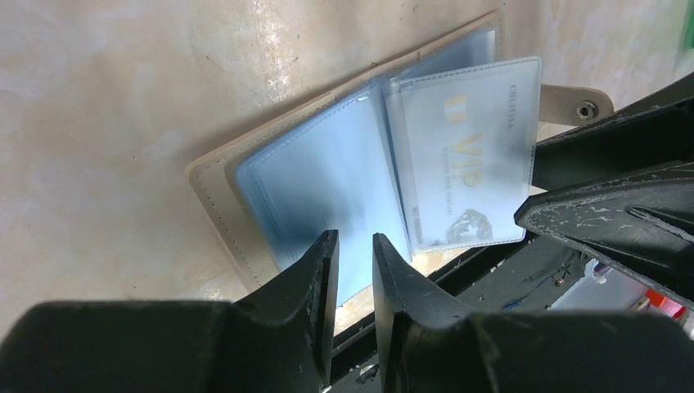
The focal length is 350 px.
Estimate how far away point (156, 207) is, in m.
0.115
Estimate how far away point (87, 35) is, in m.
0.089
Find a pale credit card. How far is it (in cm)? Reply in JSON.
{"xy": [466, 124], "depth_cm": 14.6}
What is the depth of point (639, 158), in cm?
14.7
